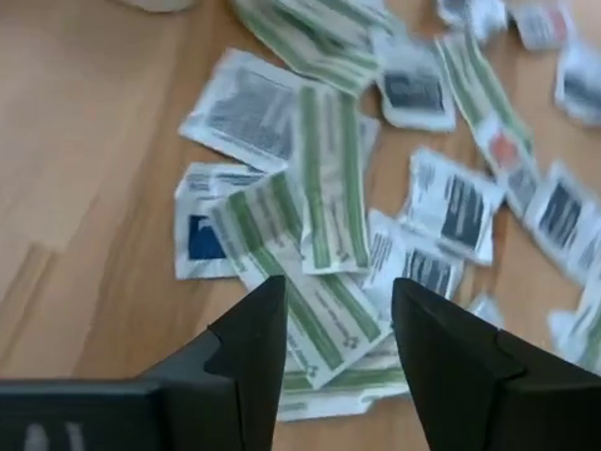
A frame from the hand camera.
A puck slides from the small white sachet at <592, 82> horizontally toward the left border of the image. Will it go over the image's central vertical line?
(A) yes (B) no
A

Which vertical edge of the picture, right or left, is furthest from the small white sachet at <592, 82>?
(A) left (B) right
A

